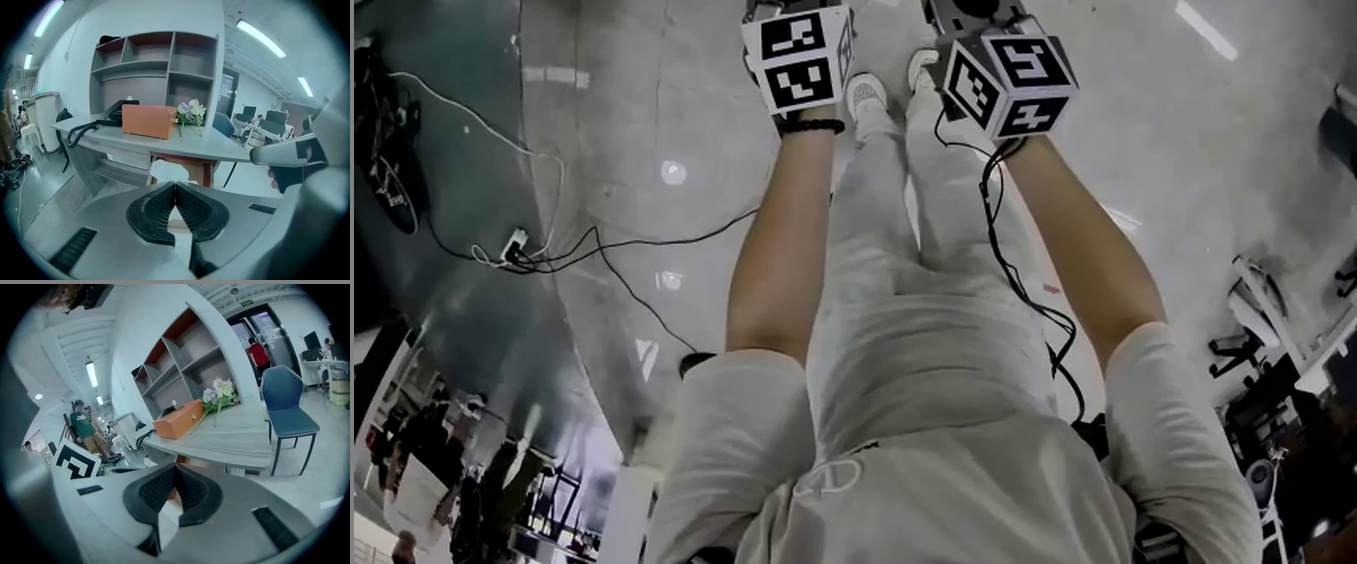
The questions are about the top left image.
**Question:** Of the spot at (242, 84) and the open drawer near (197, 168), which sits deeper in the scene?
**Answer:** The spot at (242, 84).

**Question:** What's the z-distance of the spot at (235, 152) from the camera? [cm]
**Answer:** 20.1 cm.

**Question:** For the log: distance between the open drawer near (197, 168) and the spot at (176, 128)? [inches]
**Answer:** 7.1 in.

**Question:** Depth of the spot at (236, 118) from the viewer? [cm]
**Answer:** 261.2 cm.

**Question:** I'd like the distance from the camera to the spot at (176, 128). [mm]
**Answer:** 337 mm.

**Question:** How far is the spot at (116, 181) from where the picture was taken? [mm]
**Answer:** 517 mm.

